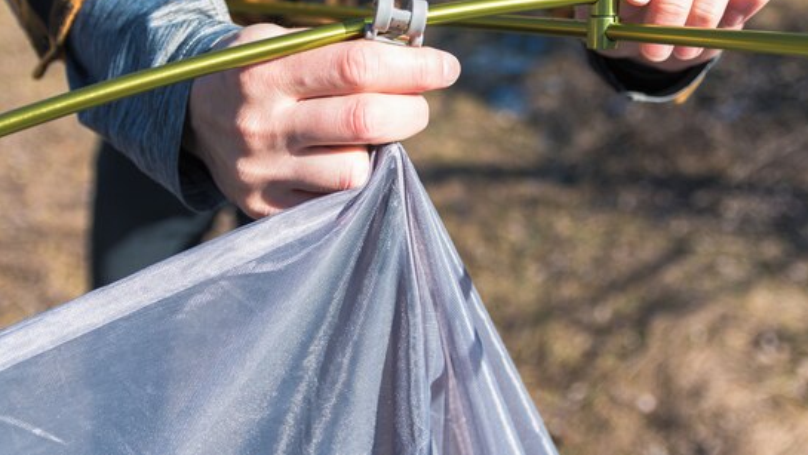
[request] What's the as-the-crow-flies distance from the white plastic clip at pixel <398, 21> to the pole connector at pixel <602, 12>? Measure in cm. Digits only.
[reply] 12.5
